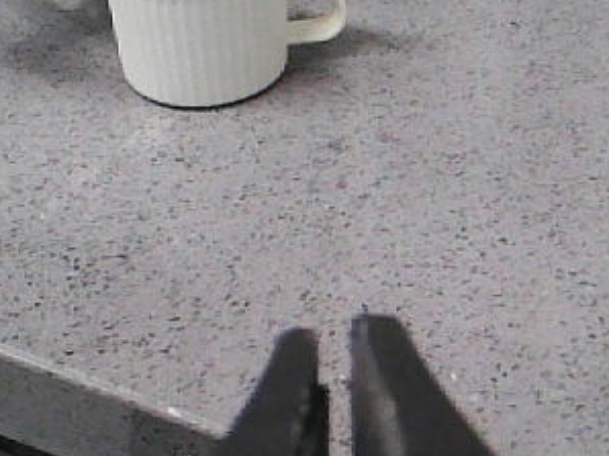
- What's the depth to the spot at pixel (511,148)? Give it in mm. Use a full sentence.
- Looking through the camera, the spot at pixel (511,148) is about 385 mm away.
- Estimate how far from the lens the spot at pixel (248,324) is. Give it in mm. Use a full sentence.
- The image puts the spot at pixel (248,324) at a depth of 319 mm.
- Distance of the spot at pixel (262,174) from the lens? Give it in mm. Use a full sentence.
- Measured from the camera, the spot at pixel (262,174) is 381 mm away.
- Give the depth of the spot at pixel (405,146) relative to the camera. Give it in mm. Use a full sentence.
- In camera coordinates, the spot at pixel (405,146) has a depth of 391 mm.
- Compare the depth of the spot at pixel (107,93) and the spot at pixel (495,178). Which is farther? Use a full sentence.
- Out of the spot at pixel (107,93) and the spot at pixel (495,178), the one further from the camera is the spot at pixel (107,93).
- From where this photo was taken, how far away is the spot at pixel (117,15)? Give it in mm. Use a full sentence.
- Judging by eye, the spot at pixel (117,15) is 398 mm from the camera.
